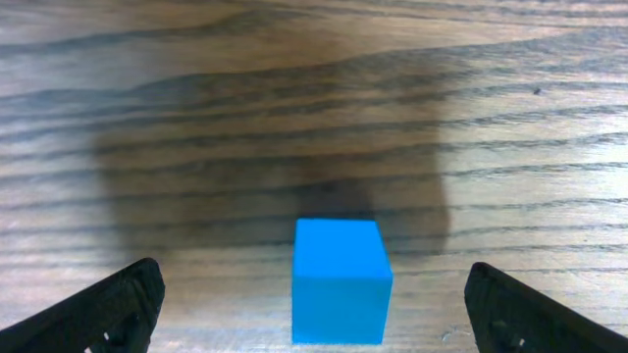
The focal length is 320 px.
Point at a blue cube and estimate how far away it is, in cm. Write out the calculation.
Pixel: (340, 270)
Endpoints: (292, 281), (392, 281)
Size in the image = 392 - 292 = 100 px
Real size ≈ 2.4 cm
Depth = focal length · real size / size in the image = 320 · 2.4 / 100 = 7.7 cm
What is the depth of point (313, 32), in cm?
8.0
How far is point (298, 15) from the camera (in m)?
0.079
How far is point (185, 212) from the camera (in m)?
0.102
